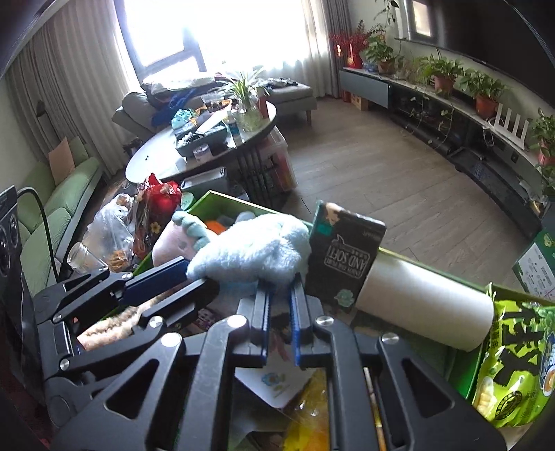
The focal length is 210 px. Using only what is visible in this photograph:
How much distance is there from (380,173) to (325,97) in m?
1.535

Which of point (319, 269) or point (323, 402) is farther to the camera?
point (319, 269)

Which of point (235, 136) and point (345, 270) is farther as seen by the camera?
point (235, 136)

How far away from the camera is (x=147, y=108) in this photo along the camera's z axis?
3.405 ft

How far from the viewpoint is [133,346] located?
0.215ft

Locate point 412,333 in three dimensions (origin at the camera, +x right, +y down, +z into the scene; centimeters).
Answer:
(9.1, 7.4, 11.1)

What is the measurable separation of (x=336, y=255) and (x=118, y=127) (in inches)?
94.40

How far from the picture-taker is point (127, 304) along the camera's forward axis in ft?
0.335

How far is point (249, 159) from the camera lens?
0.756 m

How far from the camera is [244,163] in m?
0.745

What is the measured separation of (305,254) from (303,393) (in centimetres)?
8.2

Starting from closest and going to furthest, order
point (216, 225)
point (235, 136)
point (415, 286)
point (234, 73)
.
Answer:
1. point (415, 286)
2. point (216, 225)
3. point (235, 136)
4. point (234, 73)

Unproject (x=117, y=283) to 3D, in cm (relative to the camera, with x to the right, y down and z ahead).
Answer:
(-10.6, 3.8, 10.6)

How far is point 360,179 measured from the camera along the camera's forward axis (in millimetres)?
1081

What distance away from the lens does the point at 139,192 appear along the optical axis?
1.543 ft

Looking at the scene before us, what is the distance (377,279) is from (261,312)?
0.071m

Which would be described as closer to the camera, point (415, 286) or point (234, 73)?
point (415, 286)

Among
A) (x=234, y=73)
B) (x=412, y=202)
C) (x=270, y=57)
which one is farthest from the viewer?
(x=270, y=57)

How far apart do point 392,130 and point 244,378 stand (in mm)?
1767

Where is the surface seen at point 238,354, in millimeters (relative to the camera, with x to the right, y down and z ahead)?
(-15, 46, 66)

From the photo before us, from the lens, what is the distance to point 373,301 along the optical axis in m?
0.114

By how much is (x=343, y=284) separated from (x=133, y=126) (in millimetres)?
1549

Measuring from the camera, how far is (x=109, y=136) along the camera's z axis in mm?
1529
